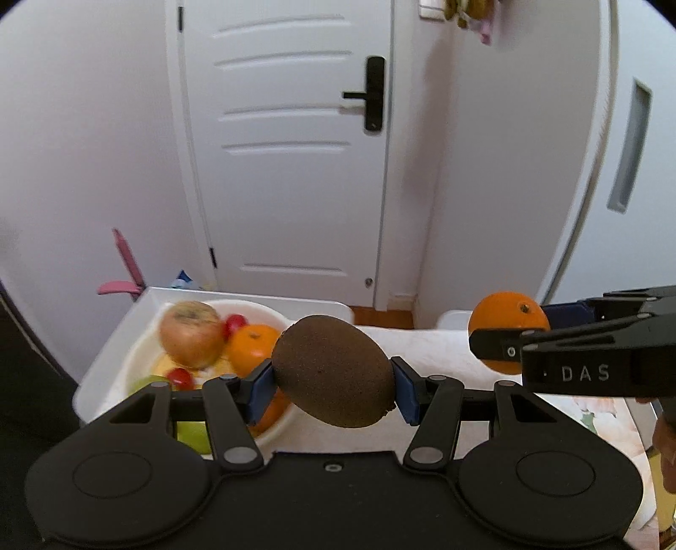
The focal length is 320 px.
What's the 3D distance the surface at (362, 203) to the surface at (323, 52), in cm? 60.1 centimeters.
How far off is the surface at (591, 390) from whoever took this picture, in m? 0.084 meters.
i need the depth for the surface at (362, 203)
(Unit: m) 1.190 meters.
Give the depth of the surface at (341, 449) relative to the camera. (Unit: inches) 10.2 inches.
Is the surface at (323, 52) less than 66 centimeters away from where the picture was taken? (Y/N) N.
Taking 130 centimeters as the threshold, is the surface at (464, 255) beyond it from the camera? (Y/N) N.
